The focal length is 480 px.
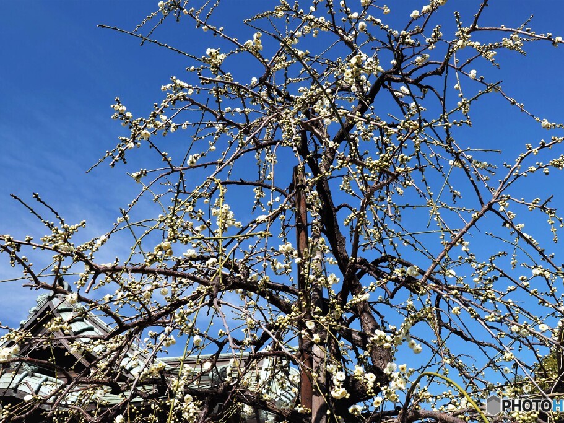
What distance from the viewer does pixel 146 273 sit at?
2.72 m

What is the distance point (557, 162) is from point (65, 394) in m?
2.93

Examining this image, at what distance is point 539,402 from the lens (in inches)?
111

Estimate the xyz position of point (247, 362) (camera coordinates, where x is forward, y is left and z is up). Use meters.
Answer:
(3.04, 0.22, -0.95)

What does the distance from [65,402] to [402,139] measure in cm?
266

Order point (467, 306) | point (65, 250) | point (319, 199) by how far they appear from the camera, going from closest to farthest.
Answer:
1. point (65, 250)
2. point (467, 306)
3. point (319, 199)

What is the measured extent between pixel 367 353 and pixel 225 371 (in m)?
1.61

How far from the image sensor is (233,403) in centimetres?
310

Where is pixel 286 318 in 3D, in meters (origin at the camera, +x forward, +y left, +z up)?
(2.68, -0.02, -0.59)

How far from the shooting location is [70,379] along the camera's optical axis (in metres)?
2.59

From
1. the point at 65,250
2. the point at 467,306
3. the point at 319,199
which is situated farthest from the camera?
the point at 319,199

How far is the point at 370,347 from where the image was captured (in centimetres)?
256

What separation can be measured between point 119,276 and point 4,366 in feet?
2.48

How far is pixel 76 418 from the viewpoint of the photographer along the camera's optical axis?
10.4 ft

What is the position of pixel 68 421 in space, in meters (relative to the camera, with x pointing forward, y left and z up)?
(2.74, 1.22, -1.20)

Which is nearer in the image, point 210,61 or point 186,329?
point 186,329

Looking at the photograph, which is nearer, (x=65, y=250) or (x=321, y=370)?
(x=65, y=250)

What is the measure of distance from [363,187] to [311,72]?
26.3 inches

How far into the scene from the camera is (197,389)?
313cm

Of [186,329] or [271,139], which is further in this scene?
[271,139]

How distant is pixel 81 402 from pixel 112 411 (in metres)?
0.27

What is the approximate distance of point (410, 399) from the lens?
236 centimetres

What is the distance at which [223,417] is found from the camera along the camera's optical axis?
298 centimetres
